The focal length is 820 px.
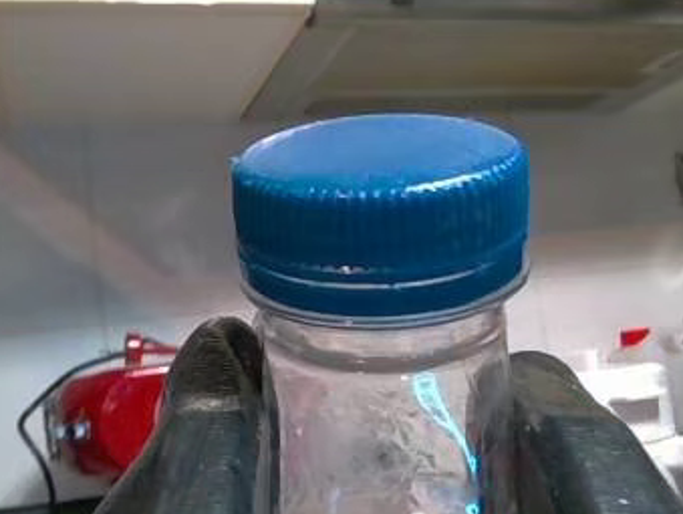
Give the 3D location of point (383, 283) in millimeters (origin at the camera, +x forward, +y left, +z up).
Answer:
(72, -4, -2)

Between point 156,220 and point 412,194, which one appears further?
point 156,220

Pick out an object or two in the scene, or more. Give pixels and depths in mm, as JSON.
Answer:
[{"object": "blue cap", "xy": [379, 212], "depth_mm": 71}]

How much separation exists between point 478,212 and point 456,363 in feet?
0.051

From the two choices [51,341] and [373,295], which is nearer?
[373,295]

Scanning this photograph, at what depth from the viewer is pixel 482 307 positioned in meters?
0.077

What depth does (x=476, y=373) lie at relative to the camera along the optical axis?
0.081 metres

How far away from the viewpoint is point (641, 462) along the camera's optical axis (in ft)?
0.239

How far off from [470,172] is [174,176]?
34.77 inches

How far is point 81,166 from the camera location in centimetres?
89.6

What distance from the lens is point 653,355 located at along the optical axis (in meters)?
1.020

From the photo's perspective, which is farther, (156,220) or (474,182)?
(156,220)

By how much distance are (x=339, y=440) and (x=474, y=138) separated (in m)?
0.033

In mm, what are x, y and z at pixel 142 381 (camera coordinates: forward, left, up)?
(690, 170, -107)

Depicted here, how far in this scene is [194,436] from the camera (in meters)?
0.073

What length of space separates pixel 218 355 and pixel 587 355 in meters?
0.842

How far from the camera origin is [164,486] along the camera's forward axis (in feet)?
0.217

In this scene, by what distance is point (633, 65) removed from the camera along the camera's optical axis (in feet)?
3.284
